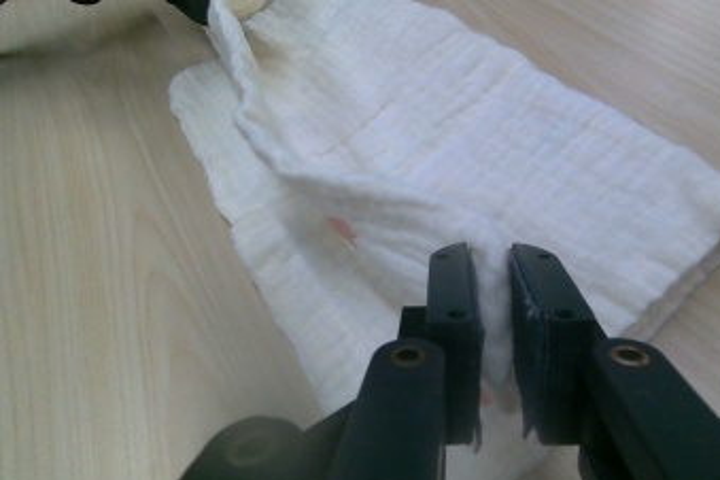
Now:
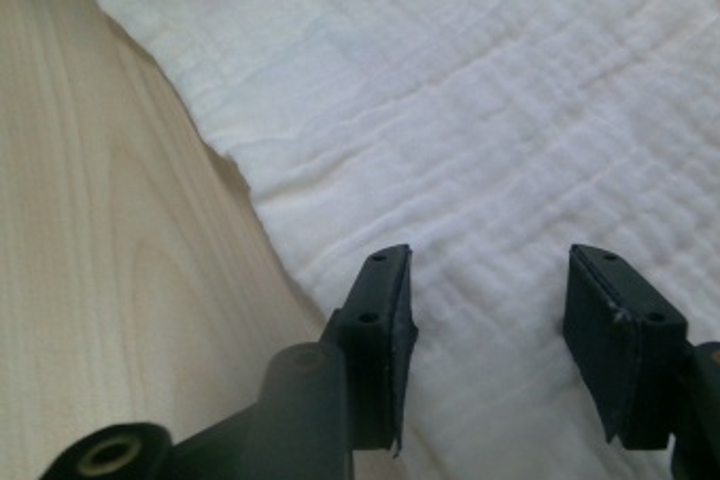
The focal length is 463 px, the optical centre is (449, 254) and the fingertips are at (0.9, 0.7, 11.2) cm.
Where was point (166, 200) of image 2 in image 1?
[169, 243]
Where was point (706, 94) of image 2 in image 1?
[512, 116]
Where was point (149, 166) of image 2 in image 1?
[159, 223]
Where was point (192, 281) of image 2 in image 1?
[183, 293]
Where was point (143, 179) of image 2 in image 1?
[155, 232]
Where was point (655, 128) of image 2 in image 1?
[481, 144]
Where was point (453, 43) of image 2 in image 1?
[355, 113]
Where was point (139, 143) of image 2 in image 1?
[152, 209]
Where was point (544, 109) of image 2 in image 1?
[410, 145]
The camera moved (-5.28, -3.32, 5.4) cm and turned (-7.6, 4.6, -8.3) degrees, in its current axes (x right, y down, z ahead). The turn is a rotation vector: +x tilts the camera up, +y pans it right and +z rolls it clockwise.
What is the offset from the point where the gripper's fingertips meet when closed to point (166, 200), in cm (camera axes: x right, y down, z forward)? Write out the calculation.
Same point in image 1: (169, 243)
Lens distortion: small
With the camera's turn undone = (169, 243) rotated by (7.6, -4.6, 8.3) degrees = (119, 132)
Parallax in y = 132 - 200 = -68 px
Pixels from centre = 132 - 254 = -122 px
Depth = (focal length * move down - pixels from centre * move ahead) / parallax = (463 * (-3.32) - (-122) * 5.4) / (-68) = (-1537.16 - (-658.8)) / (-68) = -878.36 / (-68) = 12.9 cm
Right of the camera = (x - centre x) * depth / focal length = (166 - 449) * 12.9 / 463 = -7.9 cm
Down from the camera = (y - centre y) * depth / focal length = (200 - 254) * 12.9 / 463 = -1.5 cm
From the fingertips = (right, down, depth) - fingertips = (-7.9, -1.5, 12.9) - (0.9, 0.7, 11.2) = (-8.8, -2.2, 1.7) cm
Between the fingers? no
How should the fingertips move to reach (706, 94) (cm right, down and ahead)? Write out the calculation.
Same point in image 1: (512, 116)
Lens distortion: small
With the camera's turn undone = (512, 116) rotated by (7.6, -4.6, 8.3) degrees = (501, 56)
Parallax in x = 501 - 706 = -205 px
Pixels from centre = 501 - 449 = 52 px
Depth = (focal length * move right - pixels from centre * move ahead) / parallax = (463 * (-5.28) - 52 * 5.4) / (-205) = (-2444.64 - 280.8) / (-205) = -2725.44 / (-205) = 13.3 cm
Right of the camera = (x - centre x) * depth / focal length = (706 - 449) * 13.3 / 463 = 7.4 cm
Down from the camera = (y - centre y) * depth / focal length = (94 - 254) * 13.3 / 463 = -4.6 cm
From the fingertips = (right, down, depth) - fingertips = (7.4, -4.6, 13.3) - (0.9, 0.7, 11.2) = (6.5, -5.3, 2.1) cm
Between the fingers? no
